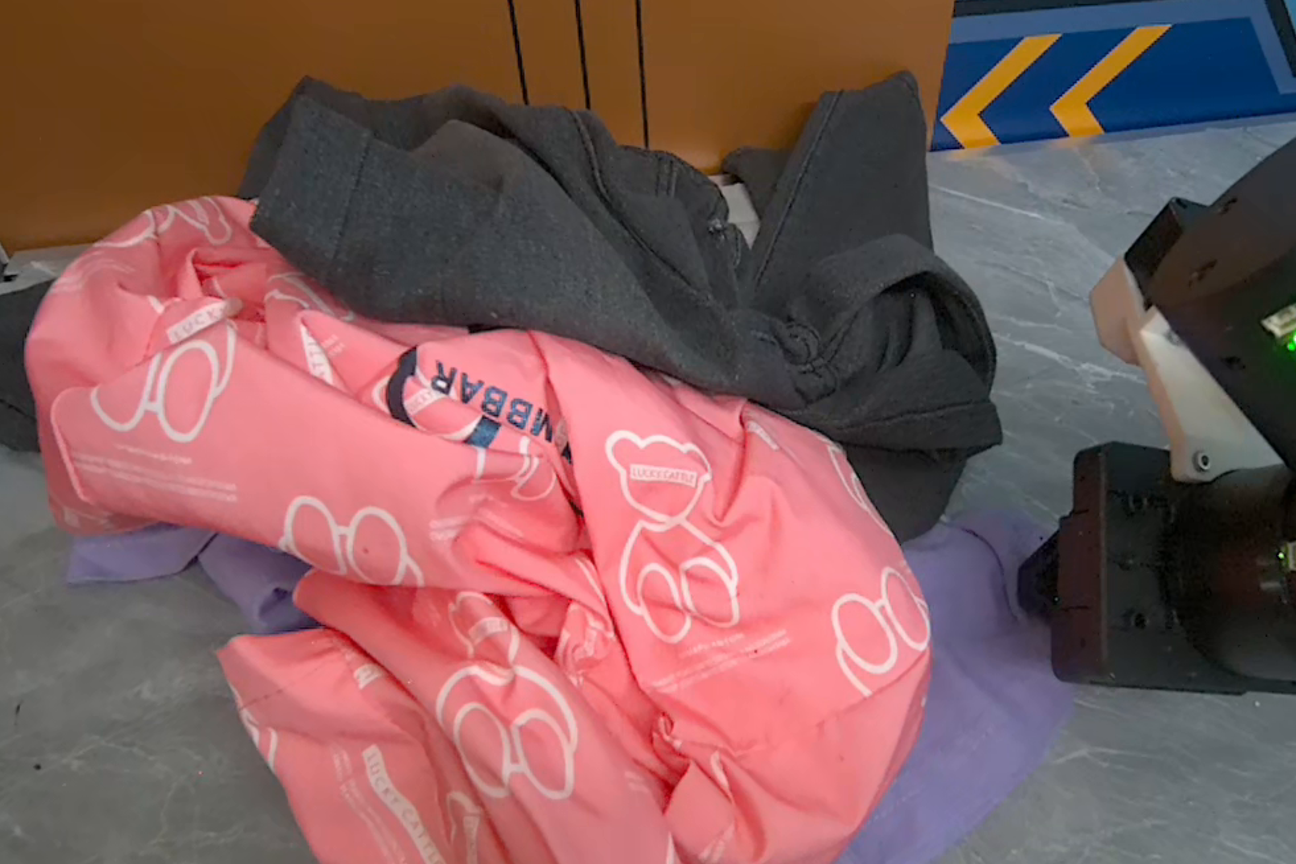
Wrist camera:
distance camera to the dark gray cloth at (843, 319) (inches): 13.1
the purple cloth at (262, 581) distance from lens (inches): 12.3
